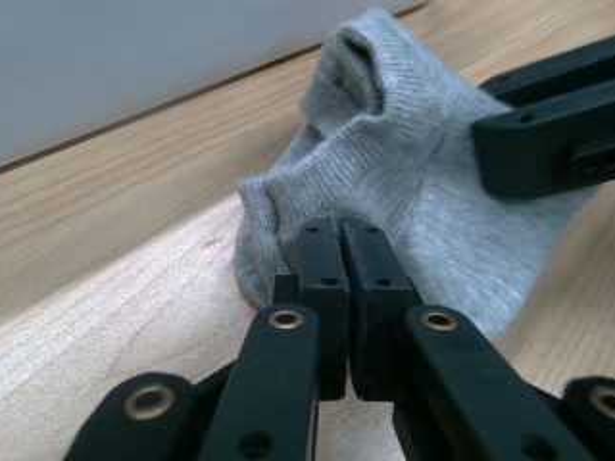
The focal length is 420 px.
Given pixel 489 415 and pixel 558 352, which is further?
pixel 558 352

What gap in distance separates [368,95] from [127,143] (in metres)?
0.084

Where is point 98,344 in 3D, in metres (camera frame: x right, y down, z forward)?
(-0.050, 0.028, 0.099)

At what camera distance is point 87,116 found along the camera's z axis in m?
0.124

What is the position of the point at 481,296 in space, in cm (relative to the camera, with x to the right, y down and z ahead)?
(3.8, 1.5, 9.3)

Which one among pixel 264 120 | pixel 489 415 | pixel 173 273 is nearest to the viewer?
pixel 489 415

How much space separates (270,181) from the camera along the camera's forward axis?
0.316 ft

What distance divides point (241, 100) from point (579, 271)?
134 mm

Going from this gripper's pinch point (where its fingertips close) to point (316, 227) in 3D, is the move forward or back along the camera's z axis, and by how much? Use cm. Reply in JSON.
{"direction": "back", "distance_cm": 2.7}

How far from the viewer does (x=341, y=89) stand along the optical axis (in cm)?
10.1

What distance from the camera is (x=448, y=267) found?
9.5cm

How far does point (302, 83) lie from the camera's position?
0.561ft

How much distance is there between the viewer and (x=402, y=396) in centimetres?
6.6

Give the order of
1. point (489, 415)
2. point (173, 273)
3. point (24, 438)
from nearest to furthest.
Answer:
1. point (489, 415)
2. point (24, 438)
3. point (173, 273)

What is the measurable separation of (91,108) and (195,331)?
74mm

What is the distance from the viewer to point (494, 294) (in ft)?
0.306

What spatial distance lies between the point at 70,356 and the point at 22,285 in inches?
0.93

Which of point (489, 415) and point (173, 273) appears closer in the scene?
point (489, 415)

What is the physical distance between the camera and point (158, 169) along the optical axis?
131 mm

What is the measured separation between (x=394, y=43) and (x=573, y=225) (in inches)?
4.29

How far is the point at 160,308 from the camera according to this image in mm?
107

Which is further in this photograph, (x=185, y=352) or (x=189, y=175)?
(x=189, y=175)

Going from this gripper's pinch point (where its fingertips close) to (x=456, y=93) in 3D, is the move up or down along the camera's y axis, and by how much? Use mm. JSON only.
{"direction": "up", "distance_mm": 40}

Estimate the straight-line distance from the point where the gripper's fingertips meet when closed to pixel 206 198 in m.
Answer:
0.045

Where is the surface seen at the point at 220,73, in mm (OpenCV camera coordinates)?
(-32, -57, 152)

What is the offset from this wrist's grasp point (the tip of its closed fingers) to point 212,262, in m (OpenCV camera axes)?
(-0.034, 0.001, 0.004)

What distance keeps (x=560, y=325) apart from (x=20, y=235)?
6.25 inches
